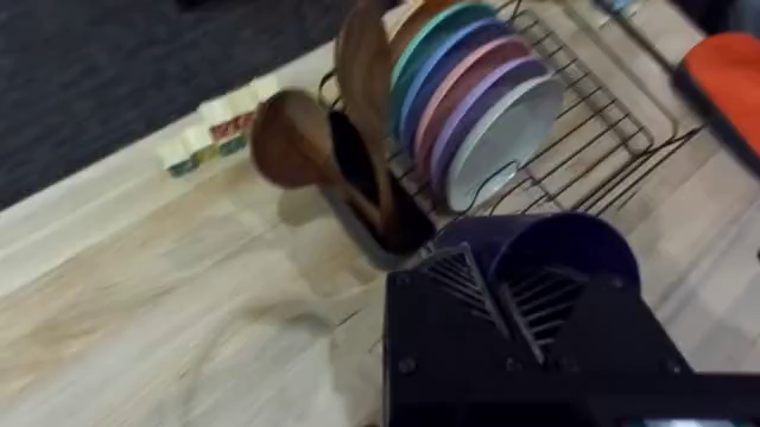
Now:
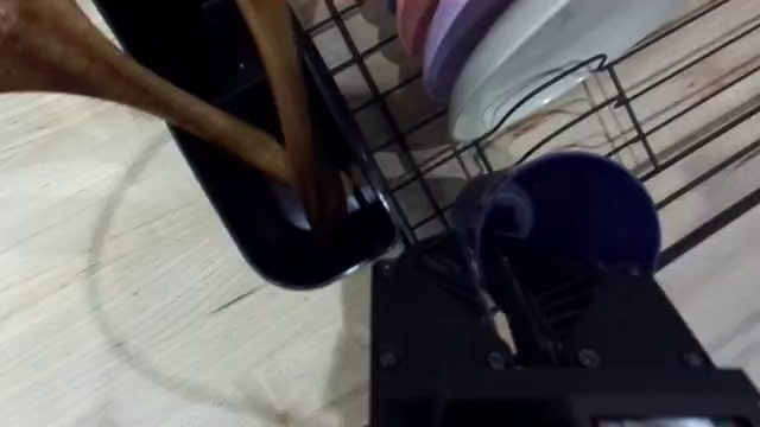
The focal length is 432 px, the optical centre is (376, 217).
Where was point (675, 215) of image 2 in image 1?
hidden
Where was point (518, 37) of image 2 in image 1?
[466, 154]
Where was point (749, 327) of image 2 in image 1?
[659, 302]
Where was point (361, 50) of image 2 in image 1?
[395, 176]
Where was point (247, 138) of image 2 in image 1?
[368, 206]
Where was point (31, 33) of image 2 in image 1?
[324, 170]
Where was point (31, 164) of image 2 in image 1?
[237, 253]
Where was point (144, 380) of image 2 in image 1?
[302, 367]
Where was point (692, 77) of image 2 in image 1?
[574, 165]
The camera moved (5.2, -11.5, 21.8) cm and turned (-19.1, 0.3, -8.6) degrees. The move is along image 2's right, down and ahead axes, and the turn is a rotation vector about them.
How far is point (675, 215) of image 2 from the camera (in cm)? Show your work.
Match in image 1: hidden, so can't triangulate
Depth by eye ~ 32.8 cm
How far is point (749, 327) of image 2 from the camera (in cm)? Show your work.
Match in image 1: (659, 302)
Lens distortion: small
With the camera's turn undone = (659, 302) rotated by (19.1, -0.3, 8.6) degrees = (644, 197)
Disparity in y = 197 - 327 = -130 px
Pixels from centre = 197 - 217 = -20 px
Depth = (focal length * move down - pixels from centre * move ahead) / disparity = (432 * (-11.5) - (-20) * 21.8) / (-130) = (-4968 - (-436)) / (-130) = -4532 / (-130) = 34.9 cm
